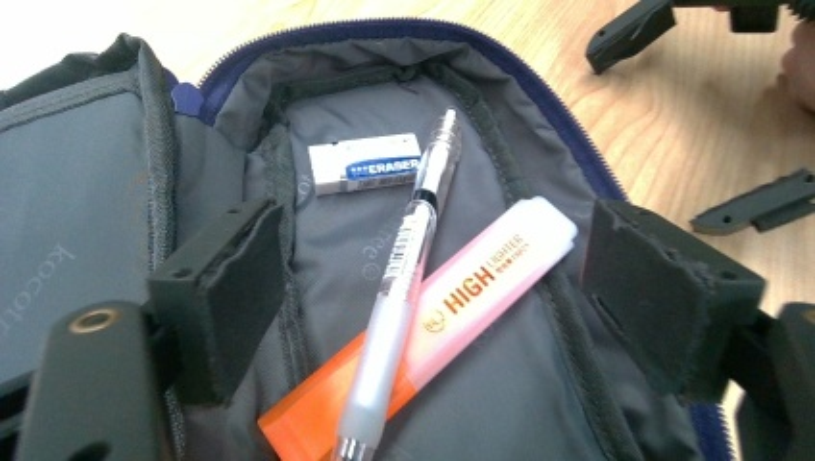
Question: Please, the length of the small eraser at (360, 164) (millimetres)? No need to be exact.
Answer: 42 millimetres

Question: What would you say the width of the small eraser at (360, 164) is (millimetres)? No need to be exact.
Answer: 19 millimetres

Question: Order the small eraser at (360, 164) and the slim pen at (391, 315) by distance to the camera: which is closest?
Answer: the slim pen

